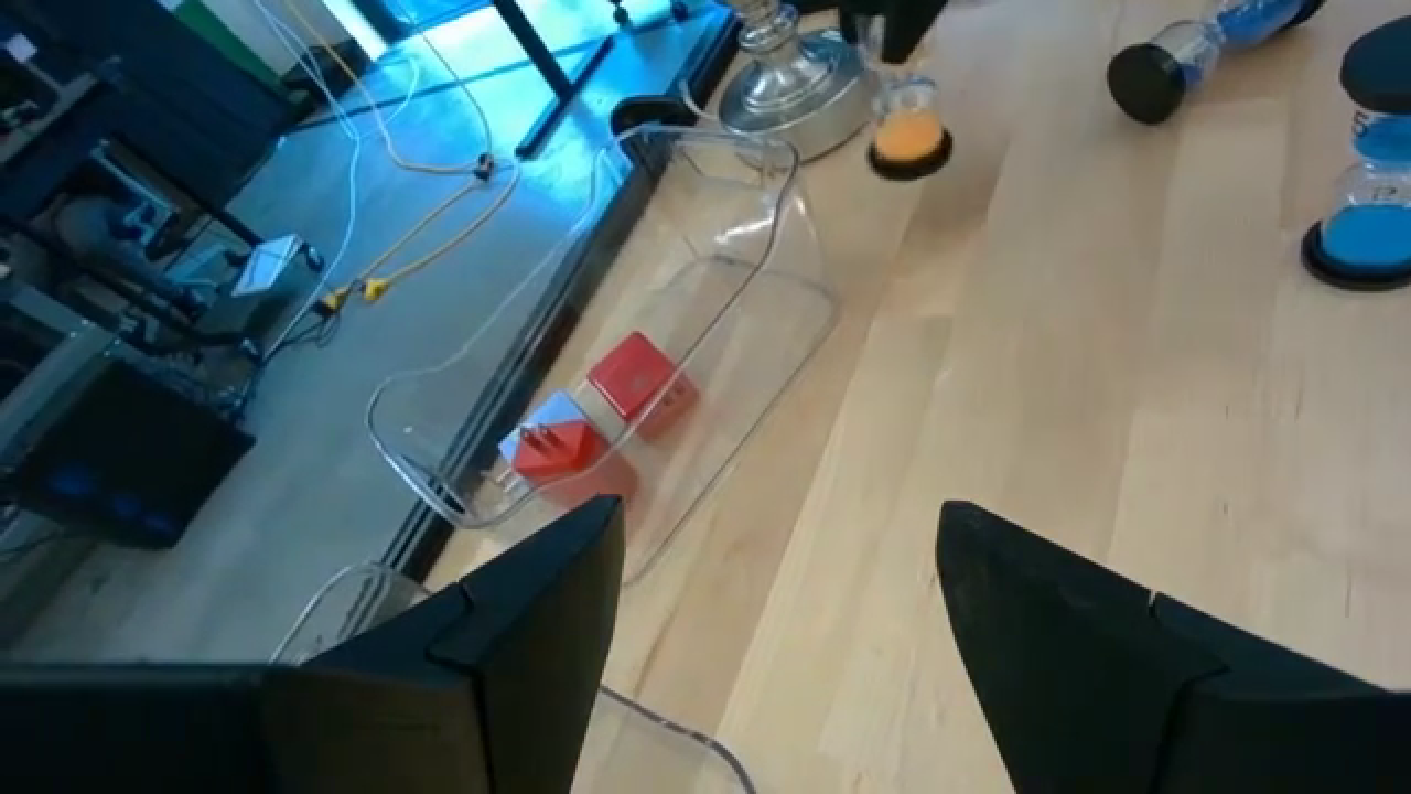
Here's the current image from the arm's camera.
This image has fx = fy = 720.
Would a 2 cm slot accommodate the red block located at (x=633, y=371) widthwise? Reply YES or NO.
NO
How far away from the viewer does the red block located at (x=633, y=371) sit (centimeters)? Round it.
45 cm
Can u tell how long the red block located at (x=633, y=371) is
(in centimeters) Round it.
6 cm
